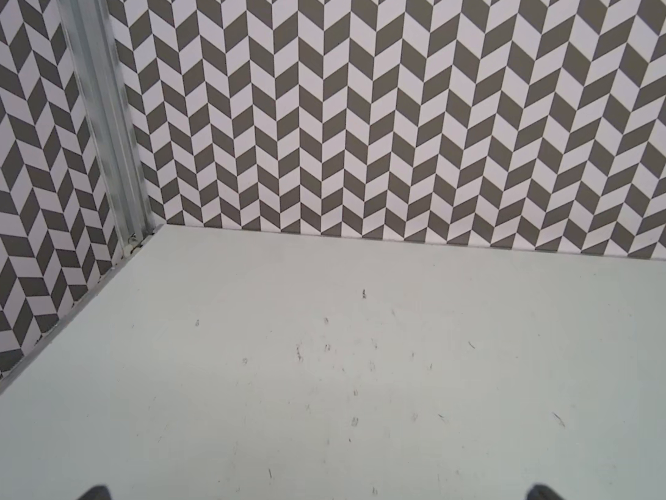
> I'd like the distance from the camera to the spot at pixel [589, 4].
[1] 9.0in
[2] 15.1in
2
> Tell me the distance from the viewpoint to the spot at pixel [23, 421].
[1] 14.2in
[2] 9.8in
2
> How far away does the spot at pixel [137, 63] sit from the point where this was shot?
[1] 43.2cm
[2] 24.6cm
1
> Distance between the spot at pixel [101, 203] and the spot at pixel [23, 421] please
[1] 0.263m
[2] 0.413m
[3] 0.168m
1
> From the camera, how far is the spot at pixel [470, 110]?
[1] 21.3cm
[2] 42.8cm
2
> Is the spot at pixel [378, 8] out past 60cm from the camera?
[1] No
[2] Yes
1
